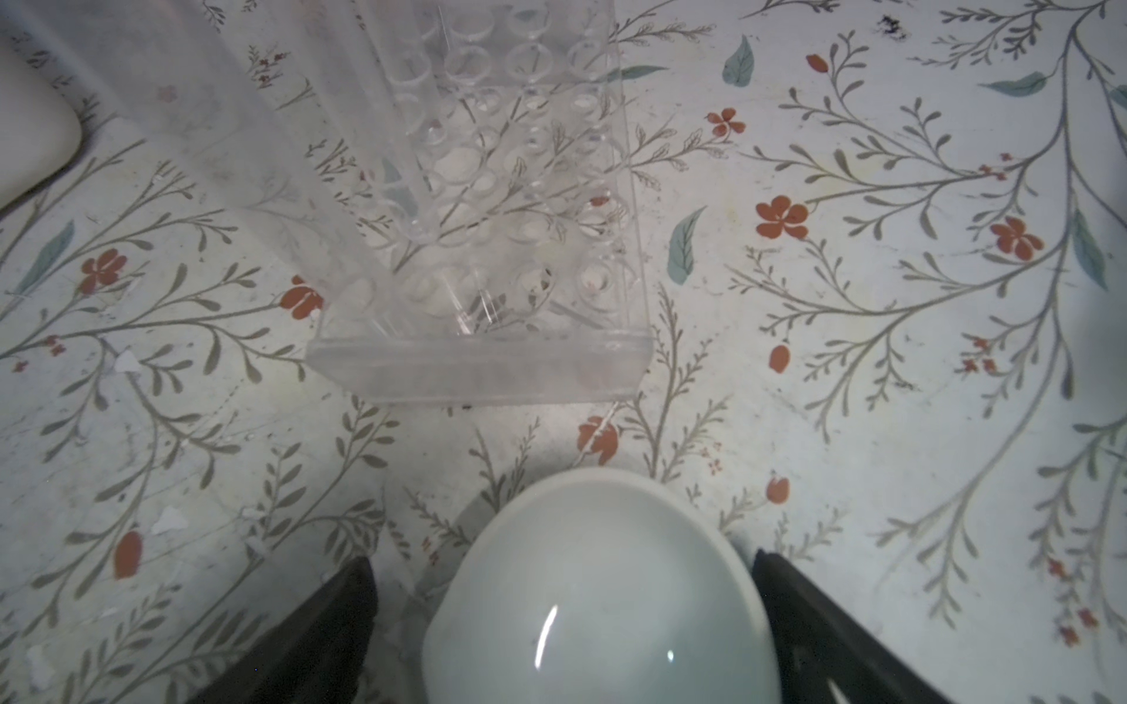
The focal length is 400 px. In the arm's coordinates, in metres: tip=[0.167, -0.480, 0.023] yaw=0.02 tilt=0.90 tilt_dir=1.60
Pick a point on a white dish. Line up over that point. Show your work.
White dish: pixel (640, 626)
Where the gripper would land: (561, 579)
Error right in the image ≈ 0.018 m
Error up in the image ≈ -0.009 m
Image right, in the arm's axes = (cos(yaw), sin(yaw)) = (cos(0.02), sin(0.02)) = (1.000, 0.020)
Image up, in the arm's axes = (-sin(yaw), cos(yaw)) = (-0.020, 1.000)
Move = error right × image right + error up × image up = 0.018 × (1.000, 0.020) + (-0.009) × (-0.020, 1.000) = (0.018, -0.009) m
Goal = tip + move = (0.167, -0.480) + (0.018, -0.009) = (0.185, -0.489) m
Distance to move = √(0.018² + (-0.009)²) = 0.02012 m
Lined up already (within 0.02 m)? 0.02012 ≥ 0.02, so no
